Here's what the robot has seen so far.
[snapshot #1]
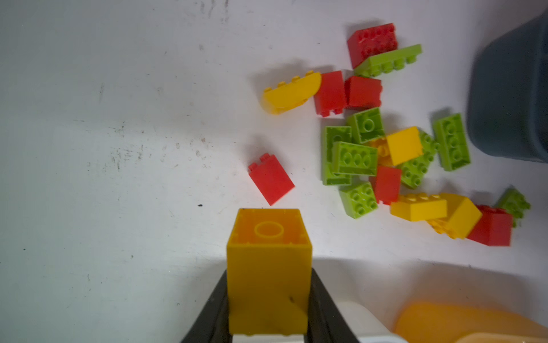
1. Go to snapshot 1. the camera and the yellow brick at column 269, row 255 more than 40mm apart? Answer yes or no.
Yes.
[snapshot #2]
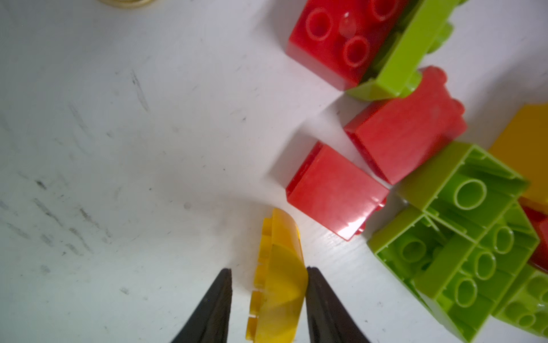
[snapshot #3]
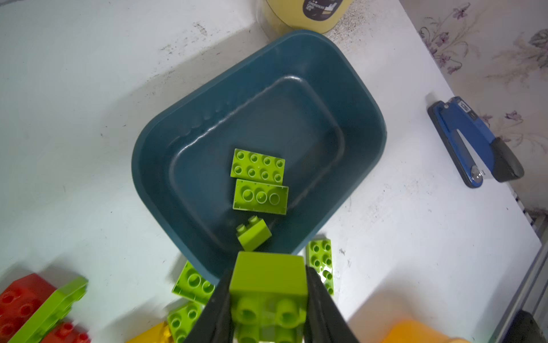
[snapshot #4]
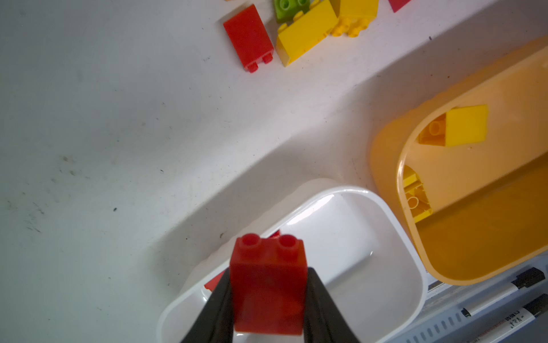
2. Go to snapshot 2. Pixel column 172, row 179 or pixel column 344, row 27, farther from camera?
Pixel column 172, row 179.
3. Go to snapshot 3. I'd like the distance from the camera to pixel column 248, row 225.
205mm.
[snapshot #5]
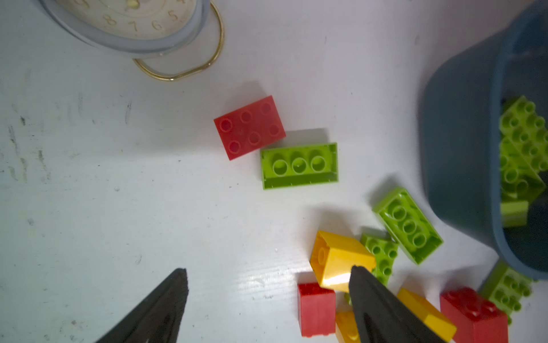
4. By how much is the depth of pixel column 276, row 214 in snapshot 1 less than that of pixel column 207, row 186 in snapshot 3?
132mm.
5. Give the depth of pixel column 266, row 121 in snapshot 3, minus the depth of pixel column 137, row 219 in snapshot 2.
135mm.
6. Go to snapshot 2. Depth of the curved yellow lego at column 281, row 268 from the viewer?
83mm.
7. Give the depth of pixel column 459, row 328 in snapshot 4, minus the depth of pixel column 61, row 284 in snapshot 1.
79mm.
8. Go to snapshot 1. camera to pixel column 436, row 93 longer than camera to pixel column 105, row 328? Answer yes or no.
Yes.
